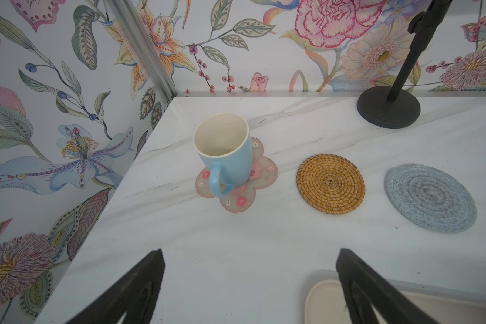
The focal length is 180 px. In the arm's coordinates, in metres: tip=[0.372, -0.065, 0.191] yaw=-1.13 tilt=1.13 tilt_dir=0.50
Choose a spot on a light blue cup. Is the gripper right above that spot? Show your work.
Light blue cup: pixel (227, 156)
Where the gripper would land: (266, 291)
Gap right in the image ≈ -0.038 m
Gap up in the image ≈ 0.132 m
Image right, in the arm's axes = (cos(yaw), sin(yaw)) = (cos(-1.13), sin(-1.13)) = (0.427, -0.904)
Image up, in the arm's axes = (-sin(yaw), cos(yaw)) = (0.904, 0.427)
Move = gap right · image right + gap up · image up = -0.038 · (0.427, -0.904) + 0.132 · (0.904, 0.427) = (0.103, 0.091) m
Goal = tip + move = (0.372, -0.065) + (0.103, 0.091) = (0.475, 0.026) m
Distance to move = √(0.103² + 0.091²) = 0.137 m
Lined up (within 0.02 m)? 0.137 ≥ 0.02, so no
